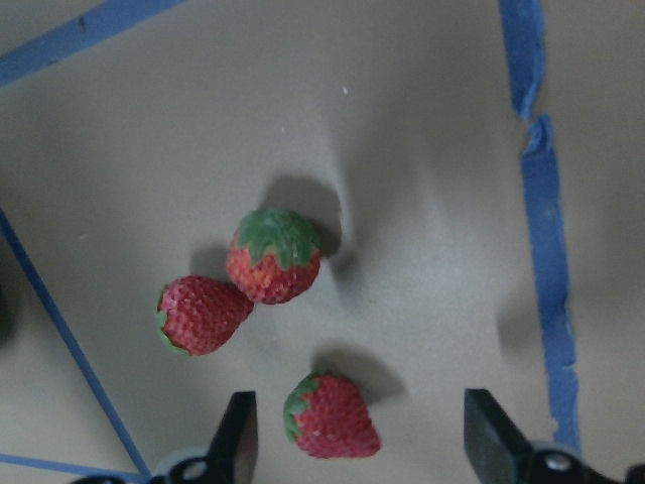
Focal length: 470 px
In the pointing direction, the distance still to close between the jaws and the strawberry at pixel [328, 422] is 1.8 centimeters.
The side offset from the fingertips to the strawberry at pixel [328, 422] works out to 1.1 centimeters left.
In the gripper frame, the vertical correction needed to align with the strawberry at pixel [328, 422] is 1.3 centimeters down.
